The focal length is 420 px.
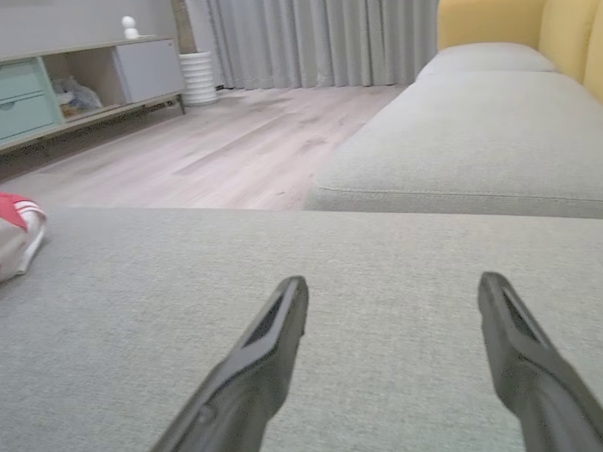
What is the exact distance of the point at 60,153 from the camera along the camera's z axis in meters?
2.539

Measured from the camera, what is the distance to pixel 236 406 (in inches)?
2.85

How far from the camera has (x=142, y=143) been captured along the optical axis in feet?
8.345

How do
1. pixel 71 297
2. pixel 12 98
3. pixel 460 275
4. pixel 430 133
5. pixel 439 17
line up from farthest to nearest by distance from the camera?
pixel 439 17 > pixel 12 98 > pixel 430 133 > pixel 71 297 > pixel 460 275

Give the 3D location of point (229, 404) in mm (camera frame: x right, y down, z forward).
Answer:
(-12, 30, 72)

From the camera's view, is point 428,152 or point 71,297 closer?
point 71,297

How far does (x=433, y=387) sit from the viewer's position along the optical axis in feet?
0.675

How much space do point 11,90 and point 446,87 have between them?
1942 millimetres

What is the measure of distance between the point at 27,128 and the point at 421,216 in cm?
227.7

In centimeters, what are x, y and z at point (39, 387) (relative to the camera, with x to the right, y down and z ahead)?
(-14.8, 9.3, 26.6)

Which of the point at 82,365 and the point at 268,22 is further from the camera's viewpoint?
the point at 268,22

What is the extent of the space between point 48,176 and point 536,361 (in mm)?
2370

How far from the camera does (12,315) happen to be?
34.4cm

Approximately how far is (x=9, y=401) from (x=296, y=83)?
386.0 centimetres

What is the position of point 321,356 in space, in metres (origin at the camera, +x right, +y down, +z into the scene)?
(0.011, 0.075, 0.242)

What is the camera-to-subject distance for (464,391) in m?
0.200

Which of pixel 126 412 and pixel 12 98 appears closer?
pixel 126 412

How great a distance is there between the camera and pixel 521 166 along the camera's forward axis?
560mm

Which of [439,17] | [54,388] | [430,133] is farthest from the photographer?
[439,17]

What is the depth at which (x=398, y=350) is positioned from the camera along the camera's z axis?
0.234 meters

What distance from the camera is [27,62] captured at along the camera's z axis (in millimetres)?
2189

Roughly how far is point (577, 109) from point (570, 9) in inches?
40.60

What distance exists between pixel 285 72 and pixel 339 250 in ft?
12.338
